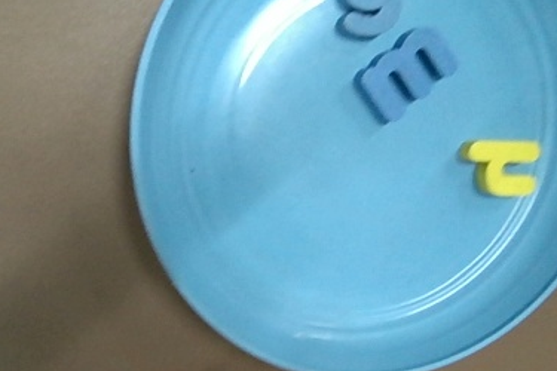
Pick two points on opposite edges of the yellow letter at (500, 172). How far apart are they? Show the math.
Actual size: about 2.3 cm
Endpoints: (500, 140), (500, 196)
Size in the image = 196 - 140 = 56 px
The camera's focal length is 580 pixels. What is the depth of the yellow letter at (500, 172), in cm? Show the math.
Distance from the camera = focal length * actual size / size in the image = 580 * 2.3 / 56 = 23.8 cm
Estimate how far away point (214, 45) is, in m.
0.212
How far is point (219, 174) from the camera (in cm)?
22.5
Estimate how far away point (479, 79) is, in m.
0.233
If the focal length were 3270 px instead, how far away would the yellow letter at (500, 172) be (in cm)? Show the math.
Distance from the camera = focal length * actual size / size in the image = 3270 * 2.3 / 56 = 134.3 cm
